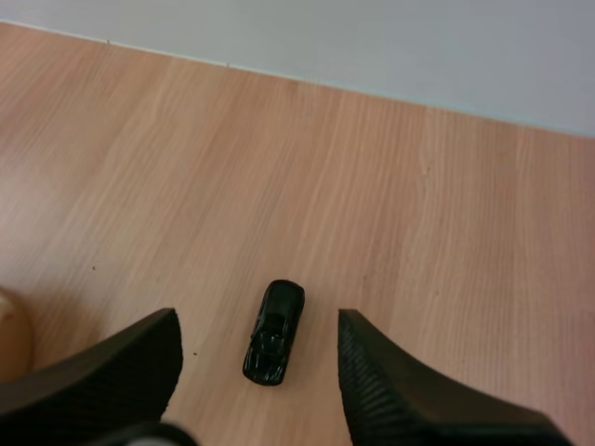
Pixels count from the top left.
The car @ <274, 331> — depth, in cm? The distance from the camera to the car @ <274, 331> is 23.0 cm.
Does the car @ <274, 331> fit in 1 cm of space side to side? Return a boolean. False
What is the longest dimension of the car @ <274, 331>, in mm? Measured end to end, the car @ <274, 331> is approximately 67 mm.
